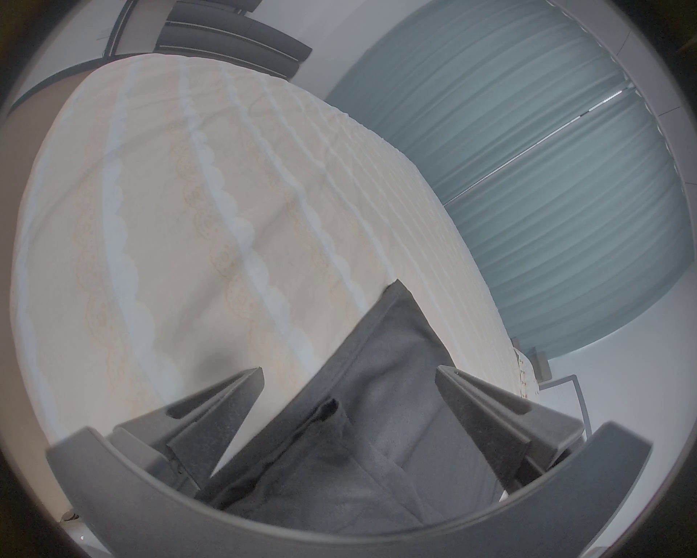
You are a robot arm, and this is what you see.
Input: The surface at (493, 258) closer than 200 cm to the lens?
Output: Yes
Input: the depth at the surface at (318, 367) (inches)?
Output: About 4.8 in
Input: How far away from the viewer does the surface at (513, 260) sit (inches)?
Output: About 45.6 in
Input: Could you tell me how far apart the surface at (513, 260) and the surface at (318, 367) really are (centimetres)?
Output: About 167.3 cm
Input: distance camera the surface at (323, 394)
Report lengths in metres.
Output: About 0.113 m
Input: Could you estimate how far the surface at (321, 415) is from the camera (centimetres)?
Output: About 10.7 cm
